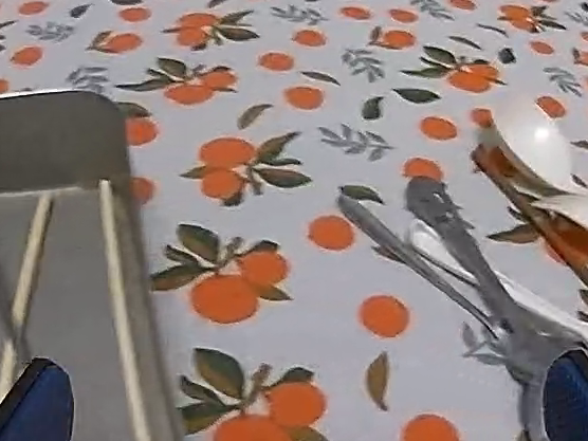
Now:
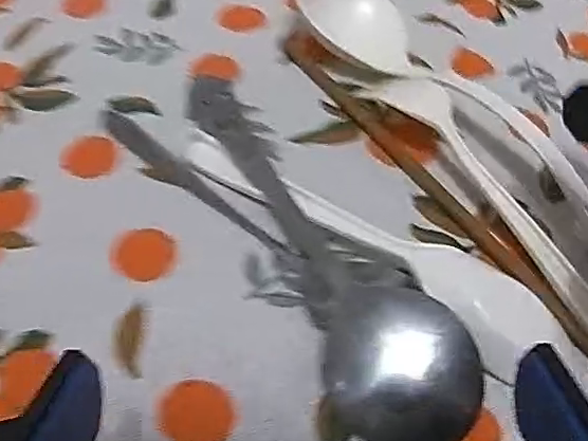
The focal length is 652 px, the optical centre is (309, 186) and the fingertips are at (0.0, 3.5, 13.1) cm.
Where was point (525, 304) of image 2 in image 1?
out of view
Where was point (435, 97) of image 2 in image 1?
out of view
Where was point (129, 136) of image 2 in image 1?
[363, 220]
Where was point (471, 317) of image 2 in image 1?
out of view
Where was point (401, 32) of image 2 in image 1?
[566, 155]
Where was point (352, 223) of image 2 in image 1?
[544, 306]
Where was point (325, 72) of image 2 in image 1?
[510, 183]
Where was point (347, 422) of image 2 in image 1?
out of view
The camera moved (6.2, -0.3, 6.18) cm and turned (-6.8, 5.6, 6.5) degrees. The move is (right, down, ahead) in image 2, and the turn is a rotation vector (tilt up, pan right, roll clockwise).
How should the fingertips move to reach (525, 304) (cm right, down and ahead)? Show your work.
Same point in image 1: out of view, so can't triangulate
Estimated depth ≈ 18.9 cm
Right of the camera ≈ 6.6 cm
Down from the camera ≈ 3.6 cm
Offset = (right, down, depth) - fingertips = (6.6, 3.6, 18.9) - (0.0, 3.5, 13.1) = (6.6, 0.1, 5.8) cm
Between the fingers? no
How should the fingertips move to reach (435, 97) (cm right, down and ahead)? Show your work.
Same point in image 1: out of view, so can't triangulate
Estimated depth ≈ 24.0 cm
Right of the camera = (x - centre x) * depth / focal length = (435 - 309) * 24.0 / 652 = 4.6 cm
Down from the camera = (y - centre y) * depth / focal length = (97 - 186) * 24.0 / 652 = -3.3 cm
Offset = (right, down, depth) - fingertips = (4.6, -3.3, 24.0) - (0.0, 3.5, 13.1) = (4.6, -6.8, 10.9) cm
Between the fingers? no
